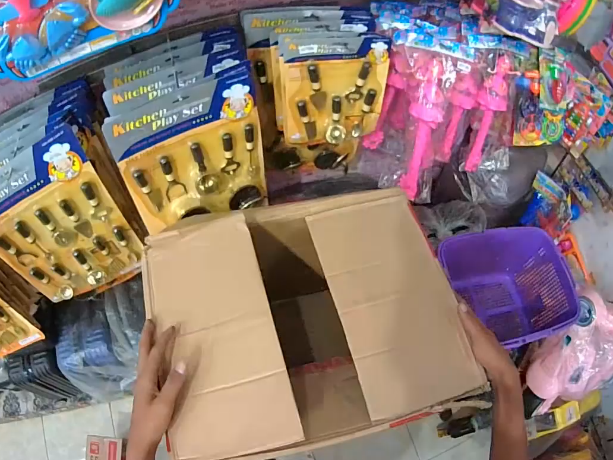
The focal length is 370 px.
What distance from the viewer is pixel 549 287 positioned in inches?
34.30

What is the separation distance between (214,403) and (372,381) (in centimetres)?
20.3

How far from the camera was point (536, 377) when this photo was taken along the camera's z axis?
0.93 metres

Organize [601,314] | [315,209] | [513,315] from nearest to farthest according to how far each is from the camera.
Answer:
[315,209] → [601,314] → [513,315]

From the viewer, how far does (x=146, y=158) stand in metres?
0.62

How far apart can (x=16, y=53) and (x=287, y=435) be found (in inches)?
22.11

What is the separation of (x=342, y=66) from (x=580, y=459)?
1578mm

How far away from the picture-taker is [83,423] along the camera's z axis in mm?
1320

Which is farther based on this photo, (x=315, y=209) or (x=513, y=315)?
(x=513, y=315)

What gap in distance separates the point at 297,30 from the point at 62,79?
1.730 ft

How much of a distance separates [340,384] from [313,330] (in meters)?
0.28

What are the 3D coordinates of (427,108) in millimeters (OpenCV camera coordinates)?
(266, -269, 736)

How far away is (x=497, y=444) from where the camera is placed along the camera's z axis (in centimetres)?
38.5

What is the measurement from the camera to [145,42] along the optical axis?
0.67 m

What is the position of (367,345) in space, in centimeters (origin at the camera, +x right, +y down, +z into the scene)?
(8.2, 15.0, 46.0)

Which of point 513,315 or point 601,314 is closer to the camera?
point 601,314

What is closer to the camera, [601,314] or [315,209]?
[315,209]

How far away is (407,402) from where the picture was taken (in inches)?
16.45

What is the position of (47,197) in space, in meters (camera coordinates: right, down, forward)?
(-0.478, -0.077, 0.557)

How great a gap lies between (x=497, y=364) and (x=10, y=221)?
2.838ft

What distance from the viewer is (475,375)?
440mm

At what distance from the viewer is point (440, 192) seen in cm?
151.6

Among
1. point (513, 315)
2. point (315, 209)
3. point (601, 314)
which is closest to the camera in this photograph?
point (315, 209)
